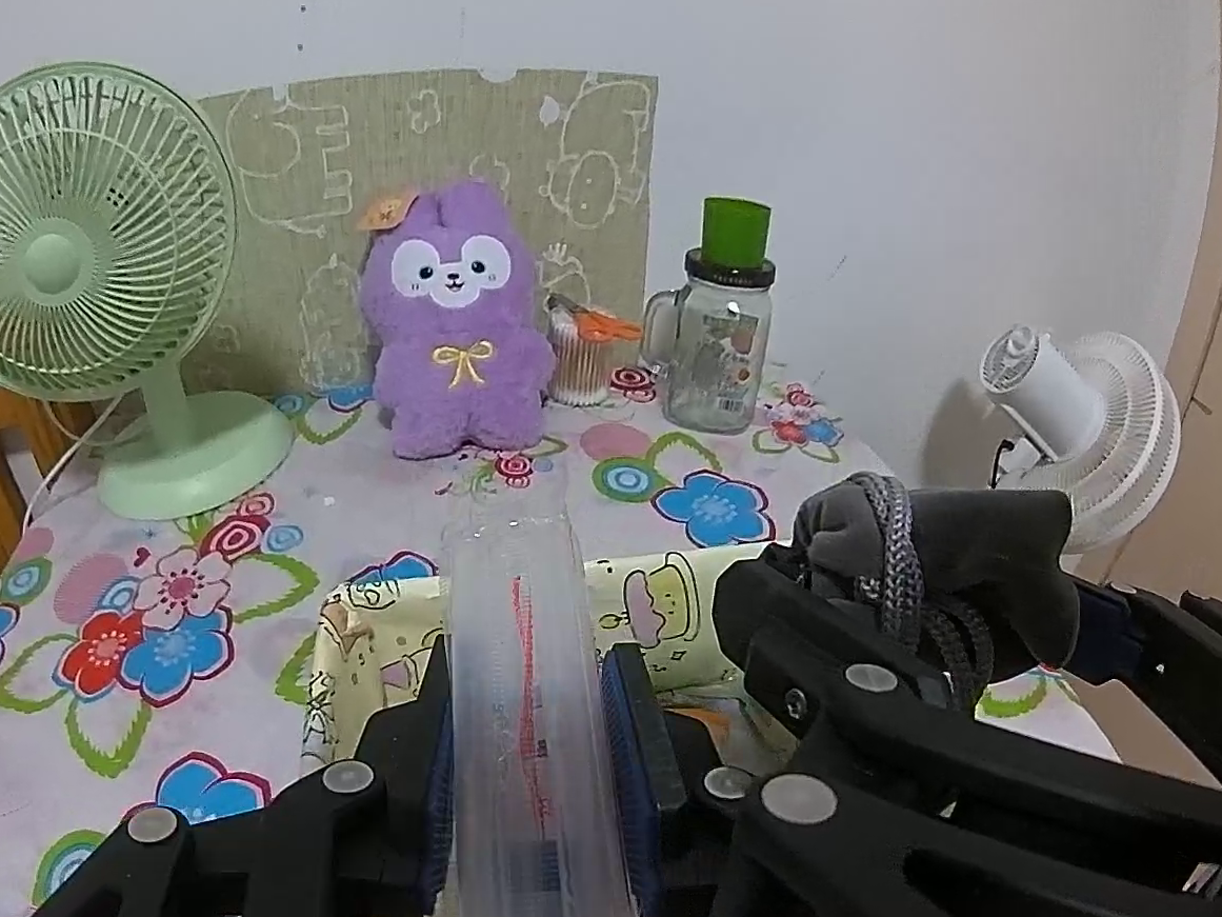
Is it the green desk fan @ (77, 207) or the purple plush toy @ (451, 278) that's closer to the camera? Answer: green desk fan
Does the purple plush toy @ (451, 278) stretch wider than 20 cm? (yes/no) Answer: no
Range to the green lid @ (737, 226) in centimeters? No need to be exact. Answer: 43
